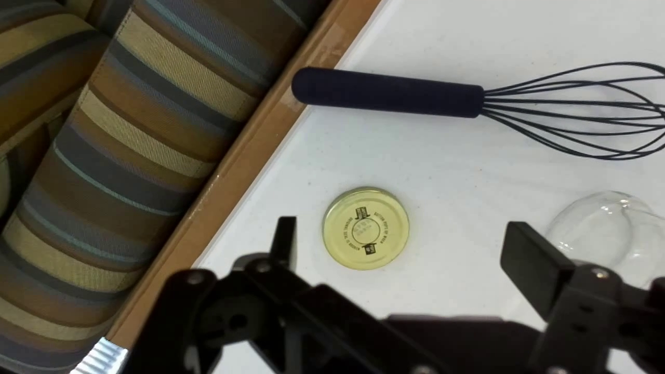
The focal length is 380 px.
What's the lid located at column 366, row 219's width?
About 0.065 meters.
